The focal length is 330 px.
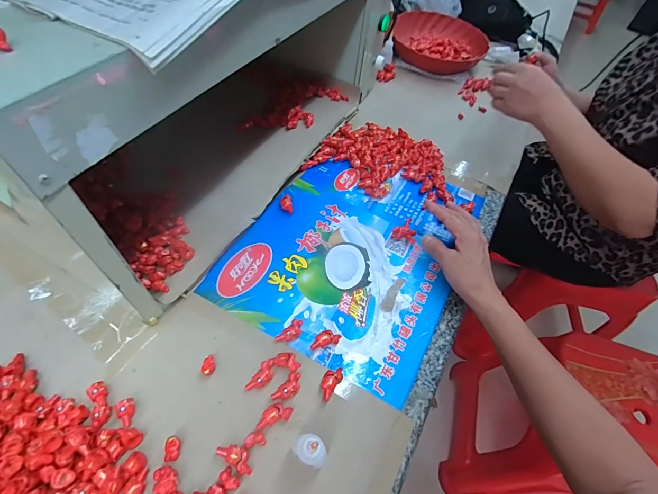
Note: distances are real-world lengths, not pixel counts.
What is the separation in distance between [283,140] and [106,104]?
368 millimetres

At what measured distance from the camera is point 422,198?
0.557 m

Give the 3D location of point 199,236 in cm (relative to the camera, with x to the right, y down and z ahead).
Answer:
(-17.9, -1.4, 45.9)

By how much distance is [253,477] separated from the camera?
12.25 inches

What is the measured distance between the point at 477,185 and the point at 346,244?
0.287 m

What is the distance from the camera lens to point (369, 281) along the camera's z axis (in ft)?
1.502

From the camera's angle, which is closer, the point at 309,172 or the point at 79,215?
the point at 79,215

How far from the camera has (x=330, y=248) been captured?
0.486 meters

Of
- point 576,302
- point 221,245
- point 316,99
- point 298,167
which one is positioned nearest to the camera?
point 221,245

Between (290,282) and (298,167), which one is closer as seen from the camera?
(290,282)

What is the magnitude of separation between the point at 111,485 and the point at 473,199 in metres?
0.596

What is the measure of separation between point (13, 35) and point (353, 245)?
39.1cm

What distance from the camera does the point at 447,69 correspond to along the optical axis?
80.1cm

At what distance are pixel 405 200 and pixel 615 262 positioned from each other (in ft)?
1.670

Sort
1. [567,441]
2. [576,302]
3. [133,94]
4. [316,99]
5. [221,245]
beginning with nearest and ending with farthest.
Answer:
[133,94] < [567,441] < [221,245] < [316,99] < [576,302]

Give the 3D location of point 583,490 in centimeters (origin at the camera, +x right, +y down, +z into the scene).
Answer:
(24.9, 23.8, 32.0)

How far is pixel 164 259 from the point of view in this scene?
16.39 inches

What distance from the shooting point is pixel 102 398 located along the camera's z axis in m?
0.338

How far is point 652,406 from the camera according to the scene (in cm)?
64.1

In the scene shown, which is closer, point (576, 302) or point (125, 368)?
point (125, 368)

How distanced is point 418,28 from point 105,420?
3.470 feet

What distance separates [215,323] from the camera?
40.4 cm

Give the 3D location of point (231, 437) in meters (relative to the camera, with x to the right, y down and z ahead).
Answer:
(-0.099, 0.194, 0.331)
